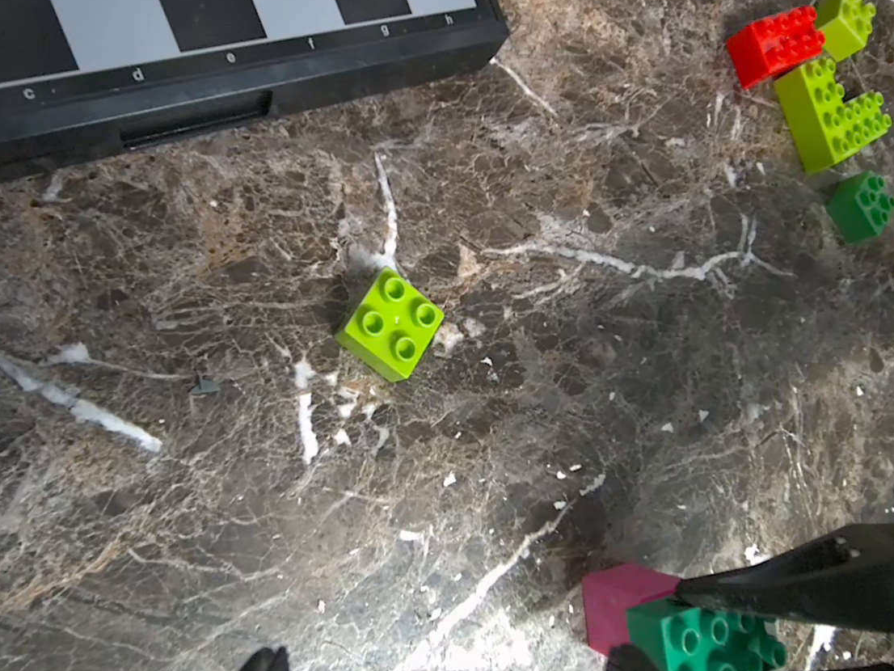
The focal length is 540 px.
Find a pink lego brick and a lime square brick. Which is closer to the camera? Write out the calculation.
Pink lego brick: pixel (626, 586), depth ≈ 24.3 cm
Lime square brick: pixel (389, 330), depth ≈ 21.7 cm
Compare the depths: 21.7 < 24.3
Answer: lime square brick
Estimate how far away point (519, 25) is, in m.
0.286
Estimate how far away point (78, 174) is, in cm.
19.6
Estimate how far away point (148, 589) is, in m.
0.191
